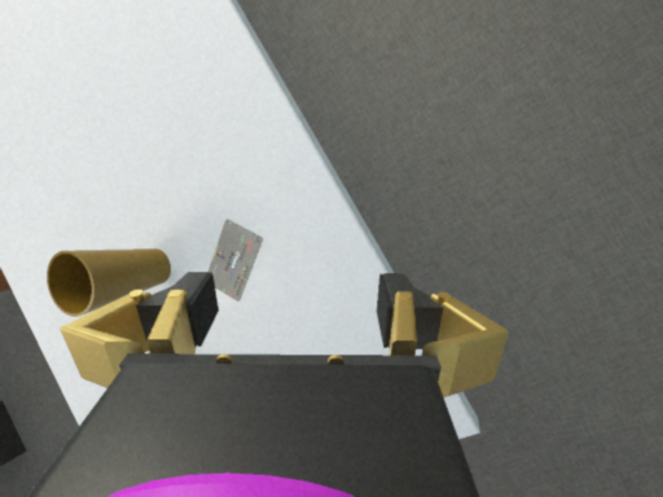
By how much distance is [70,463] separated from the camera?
2.77 inches

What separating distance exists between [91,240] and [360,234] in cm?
38.7

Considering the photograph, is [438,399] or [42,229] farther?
[42,229]

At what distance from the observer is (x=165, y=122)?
400 millimetres

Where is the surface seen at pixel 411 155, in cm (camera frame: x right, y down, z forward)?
(23.3, -27.1, 96.6)

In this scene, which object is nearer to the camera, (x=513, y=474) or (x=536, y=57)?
(x=536, y=57)

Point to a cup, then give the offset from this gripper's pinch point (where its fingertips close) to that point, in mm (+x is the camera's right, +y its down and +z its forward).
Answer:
(105, 276), offset (-211, 8, 180)

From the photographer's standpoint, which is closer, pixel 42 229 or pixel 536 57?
pixel 42 229

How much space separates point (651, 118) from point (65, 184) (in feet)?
3.93

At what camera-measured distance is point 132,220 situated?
435 mm

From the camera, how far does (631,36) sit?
778 mm

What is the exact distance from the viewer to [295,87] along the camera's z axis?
105.5 centimetres

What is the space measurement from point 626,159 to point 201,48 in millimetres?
969

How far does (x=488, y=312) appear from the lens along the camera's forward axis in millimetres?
947

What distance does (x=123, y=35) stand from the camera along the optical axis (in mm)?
405

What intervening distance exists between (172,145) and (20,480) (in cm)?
249.7

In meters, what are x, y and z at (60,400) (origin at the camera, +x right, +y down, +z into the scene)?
(-1.328, 0.745, 1.619)

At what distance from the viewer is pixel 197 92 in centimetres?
38.1

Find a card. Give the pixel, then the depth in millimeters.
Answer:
[235,259], 390 millimeters
